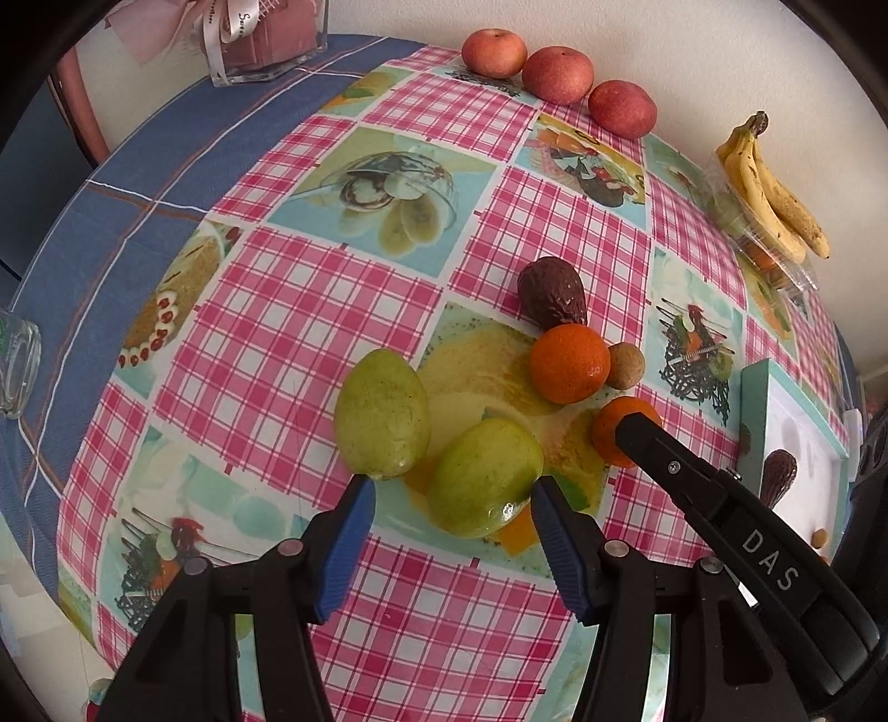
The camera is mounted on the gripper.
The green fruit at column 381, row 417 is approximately 0.04 metres in width.
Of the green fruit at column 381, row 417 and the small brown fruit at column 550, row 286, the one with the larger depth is the small brown fruit.
